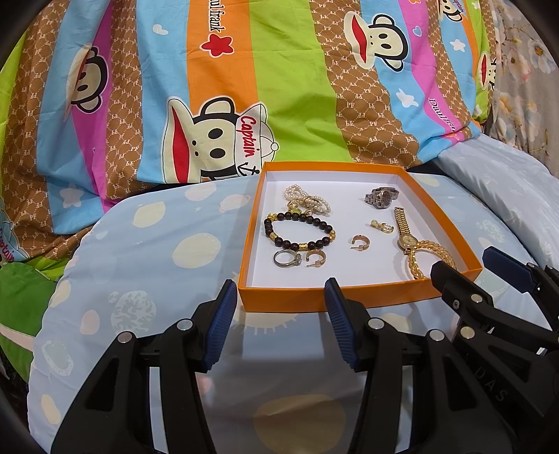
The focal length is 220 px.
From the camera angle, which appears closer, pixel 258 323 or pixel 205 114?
pixel 258 323

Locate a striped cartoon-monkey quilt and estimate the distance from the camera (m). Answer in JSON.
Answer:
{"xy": [245, 87], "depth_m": 0.338}

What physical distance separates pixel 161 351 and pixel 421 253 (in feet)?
0.737

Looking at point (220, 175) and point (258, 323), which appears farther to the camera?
point (220, 175)

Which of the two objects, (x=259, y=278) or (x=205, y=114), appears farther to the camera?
(x=205, y=114)

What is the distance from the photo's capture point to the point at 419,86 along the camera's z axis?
38.8cm

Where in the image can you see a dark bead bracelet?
(297, 229)

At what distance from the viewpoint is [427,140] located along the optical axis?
1.115 feet

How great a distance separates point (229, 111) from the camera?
0.347 m

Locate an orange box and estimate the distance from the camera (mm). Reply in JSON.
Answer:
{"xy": [311, 300], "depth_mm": 135}

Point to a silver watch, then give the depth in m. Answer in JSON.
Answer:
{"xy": [382, 196], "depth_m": 0.242}

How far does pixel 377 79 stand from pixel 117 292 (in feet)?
1.973

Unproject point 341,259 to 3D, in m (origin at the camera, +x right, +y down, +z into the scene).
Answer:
(0.056, 0.030, 0.188)

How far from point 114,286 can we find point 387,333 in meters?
0.230

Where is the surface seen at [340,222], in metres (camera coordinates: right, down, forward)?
(0.067, -0.004, 0.228)

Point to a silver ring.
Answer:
(287, 258)

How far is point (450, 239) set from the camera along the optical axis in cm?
17.3

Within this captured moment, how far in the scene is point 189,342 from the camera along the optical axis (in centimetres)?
6.9

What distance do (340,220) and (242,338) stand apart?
0.158 m

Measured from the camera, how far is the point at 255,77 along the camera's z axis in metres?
0.337

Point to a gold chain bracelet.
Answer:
(428, 257)

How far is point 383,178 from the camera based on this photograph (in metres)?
0.290

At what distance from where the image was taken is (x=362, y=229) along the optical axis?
0.219 m
